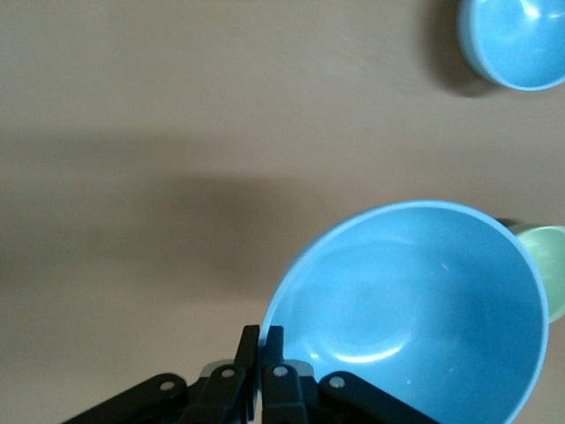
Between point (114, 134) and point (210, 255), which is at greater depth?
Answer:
point (210, 255)
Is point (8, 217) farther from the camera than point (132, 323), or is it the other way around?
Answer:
point (132, 323)
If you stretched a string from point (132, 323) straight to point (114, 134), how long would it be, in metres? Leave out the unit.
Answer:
0.21
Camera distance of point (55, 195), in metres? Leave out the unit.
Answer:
0.33
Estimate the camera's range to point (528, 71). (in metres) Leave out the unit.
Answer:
0.33
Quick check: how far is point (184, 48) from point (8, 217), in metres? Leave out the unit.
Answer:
0.24
